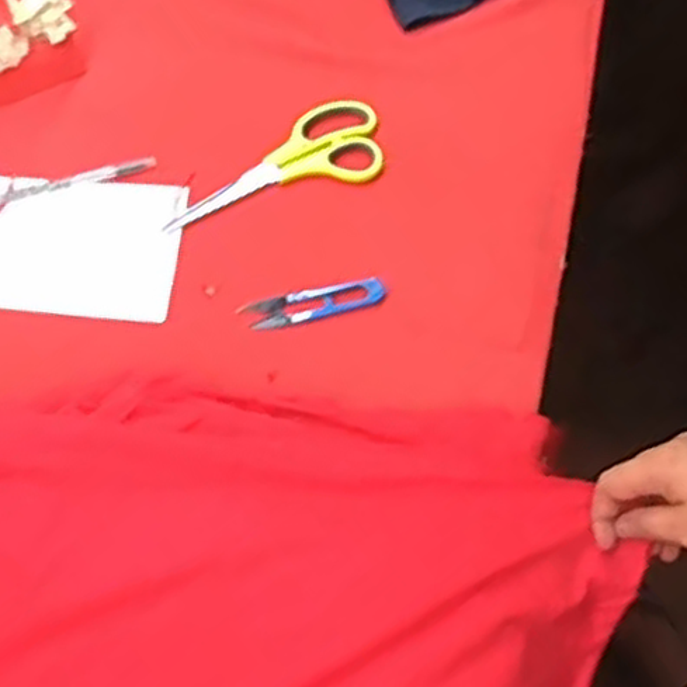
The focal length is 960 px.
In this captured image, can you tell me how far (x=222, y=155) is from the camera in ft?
2.528

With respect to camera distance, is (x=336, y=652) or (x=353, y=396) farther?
(x=353, y=396)

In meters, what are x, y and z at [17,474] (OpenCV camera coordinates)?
(-0.201, 0.081, 0.623)

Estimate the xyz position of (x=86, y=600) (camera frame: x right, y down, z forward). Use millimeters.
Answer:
(-151, 153, 591)

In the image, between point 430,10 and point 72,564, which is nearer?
point 72,564

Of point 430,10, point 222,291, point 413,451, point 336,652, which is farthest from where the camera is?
point 430,10

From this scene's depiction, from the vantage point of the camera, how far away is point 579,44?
814mm

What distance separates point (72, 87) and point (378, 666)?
50.9cm

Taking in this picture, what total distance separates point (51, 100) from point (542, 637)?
557 millimetres

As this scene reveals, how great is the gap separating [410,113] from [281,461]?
313 millimetres

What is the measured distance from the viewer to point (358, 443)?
658 mm

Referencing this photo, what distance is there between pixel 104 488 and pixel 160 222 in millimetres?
224

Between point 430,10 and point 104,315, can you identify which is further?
point 430,10

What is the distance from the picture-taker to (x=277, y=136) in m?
0.774

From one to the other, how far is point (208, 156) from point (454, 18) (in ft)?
0.804

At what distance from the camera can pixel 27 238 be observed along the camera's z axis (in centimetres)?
74.4

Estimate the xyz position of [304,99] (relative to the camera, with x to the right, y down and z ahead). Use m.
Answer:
(-0.031, -0.200, 0.790)

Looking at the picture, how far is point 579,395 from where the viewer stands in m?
1.657

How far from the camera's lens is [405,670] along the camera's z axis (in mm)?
593

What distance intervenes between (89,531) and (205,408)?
0.106 meters

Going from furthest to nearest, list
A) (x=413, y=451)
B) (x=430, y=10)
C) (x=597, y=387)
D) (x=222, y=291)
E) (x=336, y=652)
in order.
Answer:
(x=597, y=387), (x=430, y=10), (x=222, y=291), (x=413, y=451), (x=336, y=652)

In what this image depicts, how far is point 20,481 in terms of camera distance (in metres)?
0.620

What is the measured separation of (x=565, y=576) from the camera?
62.9 centimetres
